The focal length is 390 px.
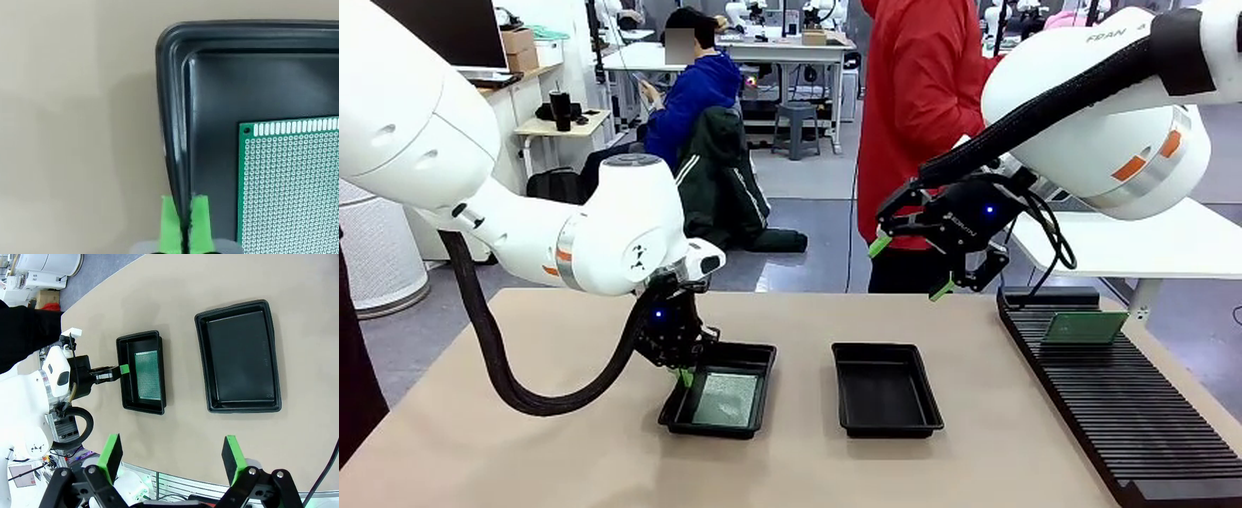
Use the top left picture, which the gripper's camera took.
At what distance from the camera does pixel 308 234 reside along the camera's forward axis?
0.171m

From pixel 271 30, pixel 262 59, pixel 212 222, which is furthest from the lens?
pixel 212 222

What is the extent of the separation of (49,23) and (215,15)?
68 millimetres

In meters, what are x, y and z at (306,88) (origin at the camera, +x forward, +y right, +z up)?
(0.147, 0.055, 0.015)

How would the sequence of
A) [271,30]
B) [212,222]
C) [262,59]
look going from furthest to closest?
1. [212,222]
2. [262,59]
3. [271,30]

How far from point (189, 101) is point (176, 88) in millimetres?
28

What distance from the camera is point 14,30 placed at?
14.6cm

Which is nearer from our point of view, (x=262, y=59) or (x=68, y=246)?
(x=262, y=59)

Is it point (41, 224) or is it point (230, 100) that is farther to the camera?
point (41, 224)

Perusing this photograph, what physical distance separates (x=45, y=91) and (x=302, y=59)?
106mm

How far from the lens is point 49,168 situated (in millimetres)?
166

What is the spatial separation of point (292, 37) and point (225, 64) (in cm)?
3.1

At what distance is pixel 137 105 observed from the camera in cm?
15.9

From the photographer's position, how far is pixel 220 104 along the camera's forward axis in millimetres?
147

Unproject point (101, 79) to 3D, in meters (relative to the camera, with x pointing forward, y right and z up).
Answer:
(0.155, -0.028, 0.019)

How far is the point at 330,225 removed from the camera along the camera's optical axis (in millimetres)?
170

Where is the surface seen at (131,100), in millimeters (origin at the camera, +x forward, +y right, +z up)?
(159, -16, 11)

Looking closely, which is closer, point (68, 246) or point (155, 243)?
point (155, 243)

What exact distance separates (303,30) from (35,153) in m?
0.121

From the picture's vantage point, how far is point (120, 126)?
162 mm

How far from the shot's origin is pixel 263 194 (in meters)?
0.162

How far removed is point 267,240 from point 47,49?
0.424 feet

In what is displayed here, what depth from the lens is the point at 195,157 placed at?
15.4cm
